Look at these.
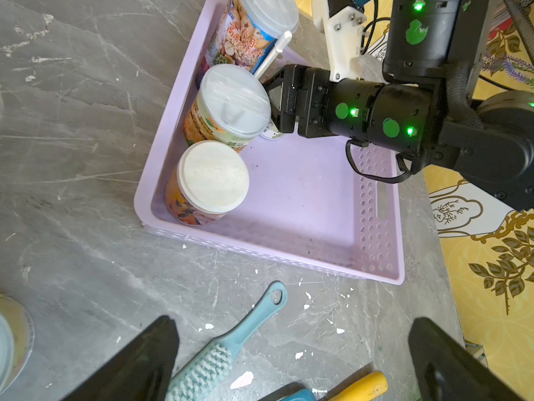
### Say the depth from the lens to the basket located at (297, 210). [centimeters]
Its depth is about 36.7cm.

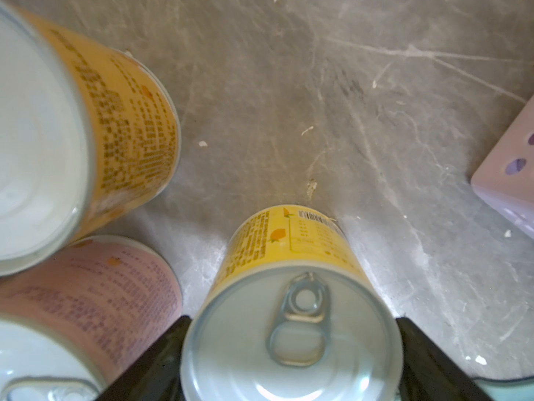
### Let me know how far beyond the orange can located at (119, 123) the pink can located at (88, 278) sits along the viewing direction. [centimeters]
Around 2.7cm deeper.

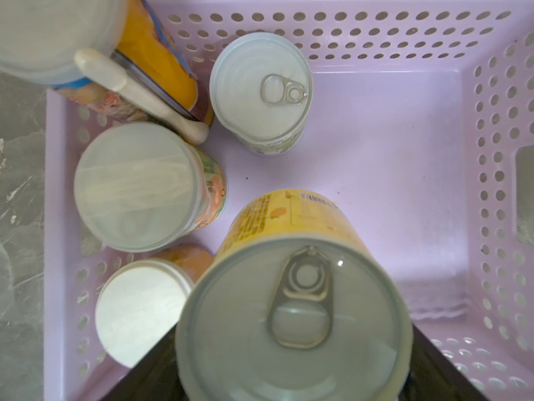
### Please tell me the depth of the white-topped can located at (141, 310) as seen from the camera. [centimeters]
The white-topped can located at (141, 310) sits about 16.9cm away.

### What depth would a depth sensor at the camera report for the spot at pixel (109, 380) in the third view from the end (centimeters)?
7.1cm or so.

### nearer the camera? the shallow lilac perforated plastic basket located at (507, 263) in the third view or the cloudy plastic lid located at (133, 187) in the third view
Looks like the cloudy plastic lid.

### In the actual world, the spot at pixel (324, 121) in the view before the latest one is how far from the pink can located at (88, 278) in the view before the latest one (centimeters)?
Roughly 12.4cm in a straight line.

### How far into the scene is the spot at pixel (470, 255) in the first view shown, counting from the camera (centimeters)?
Close to 58.9cm.

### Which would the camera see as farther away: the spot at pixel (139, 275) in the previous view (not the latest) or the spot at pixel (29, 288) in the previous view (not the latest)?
Farther: the spot at pixel (139, 275) in the previous view (not the latest)

